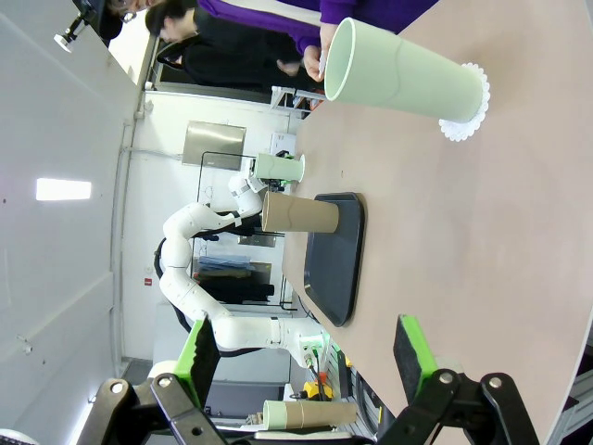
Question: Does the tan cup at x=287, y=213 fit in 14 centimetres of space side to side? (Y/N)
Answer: Y

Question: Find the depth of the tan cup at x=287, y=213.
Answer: I'd estimate 0.689 metres.

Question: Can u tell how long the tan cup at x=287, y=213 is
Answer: That's around 0.163 metres.

